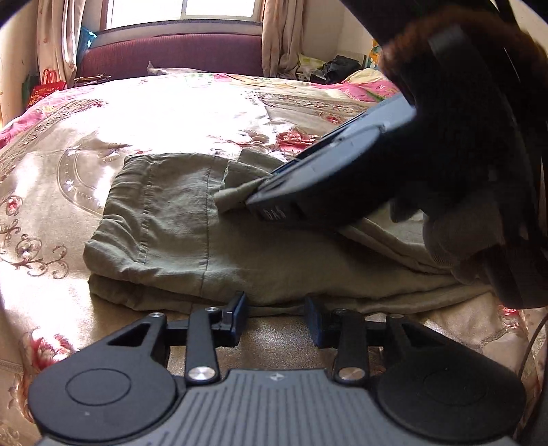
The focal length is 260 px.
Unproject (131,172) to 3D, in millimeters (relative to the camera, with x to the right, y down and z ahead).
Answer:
(-142, -66, 215)

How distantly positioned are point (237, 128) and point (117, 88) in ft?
2.329

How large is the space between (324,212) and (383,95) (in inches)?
41.97

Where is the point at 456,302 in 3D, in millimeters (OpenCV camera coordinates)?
(165, 57, 189)

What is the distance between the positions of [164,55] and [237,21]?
2.292ft

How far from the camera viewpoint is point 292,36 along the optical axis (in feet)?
5.475

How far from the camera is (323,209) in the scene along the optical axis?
0.096m

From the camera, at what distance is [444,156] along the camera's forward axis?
0.064 metres

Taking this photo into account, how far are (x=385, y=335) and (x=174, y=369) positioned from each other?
11.2cm

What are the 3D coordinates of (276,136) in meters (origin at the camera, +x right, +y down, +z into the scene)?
(0.000, -0.191, 0.448)

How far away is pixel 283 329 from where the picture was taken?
15.4cm

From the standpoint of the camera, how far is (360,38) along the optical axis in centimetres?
158.5

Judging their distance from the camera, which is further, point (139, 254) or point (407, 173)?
point (139, 254)

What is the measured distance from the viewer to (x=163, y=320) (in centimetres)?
9.0

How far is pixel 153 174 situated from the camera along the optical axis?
224 mm

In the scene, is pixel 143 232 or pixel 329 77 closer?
pixel 143 232

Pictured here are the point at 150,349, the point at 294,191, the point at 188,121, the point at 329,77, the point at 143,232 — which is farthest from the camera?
the point at 329,77

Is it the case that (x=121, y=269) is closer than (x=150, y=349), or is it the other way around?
(x=150, y=349)

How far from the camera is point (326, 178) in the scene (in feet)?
0.291

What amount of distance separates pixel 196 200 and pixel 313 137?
0.345 metres

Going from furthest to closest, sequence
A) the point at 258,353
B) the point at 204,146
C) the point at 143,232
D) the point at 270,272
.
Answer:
the point at 204,146
the point at 143,232
the point at 270,272
the point at 258,353

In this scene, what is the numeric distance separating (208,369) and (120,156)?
33.9cm

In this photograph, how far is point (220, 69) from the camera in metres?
1.713
